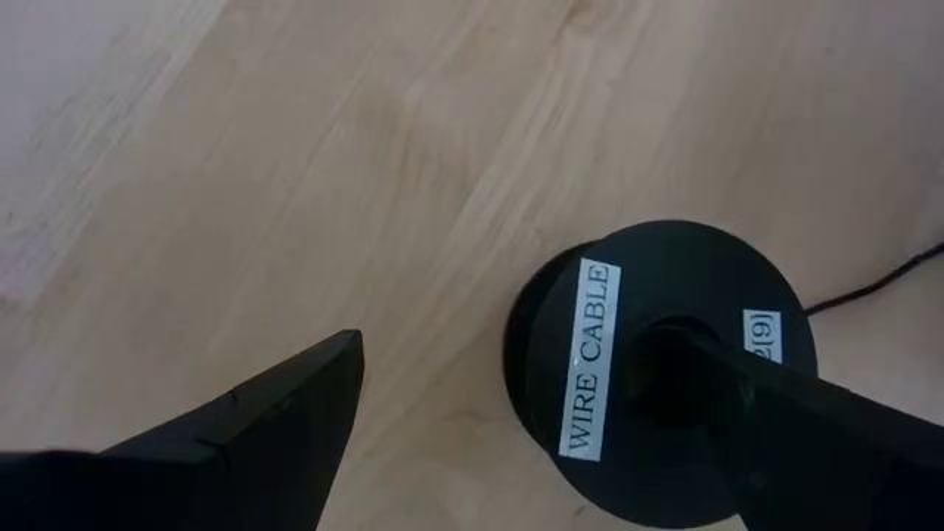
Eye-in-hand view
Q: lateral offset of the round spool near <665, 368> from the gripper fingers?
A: 3.2 cm right
